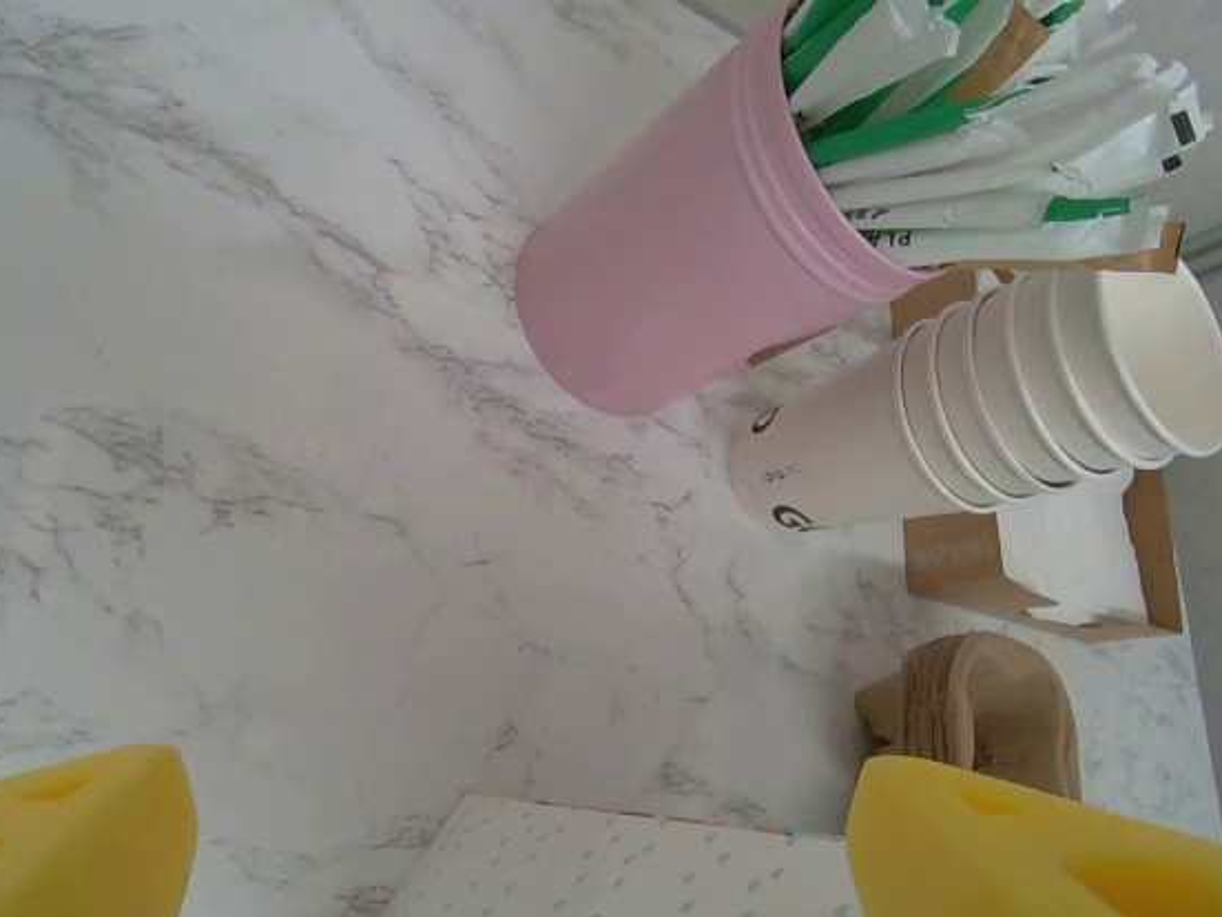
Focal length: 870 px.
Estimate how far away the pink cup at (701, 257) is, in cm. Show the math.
True span ~ 9.7 cm
Edge pixels: (639, 136), (754, 359)
Apparent span = sqrt((754 - 639)**2 + (359 - 136)**2) = 251 px
Distance = focal length * true span / apparent span = 870 * 9.7 / 251 = 33.6 cm
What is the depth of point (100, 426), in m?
0.291
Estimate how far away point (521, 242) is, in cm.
40.5
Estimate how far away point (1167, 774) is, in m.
0.626
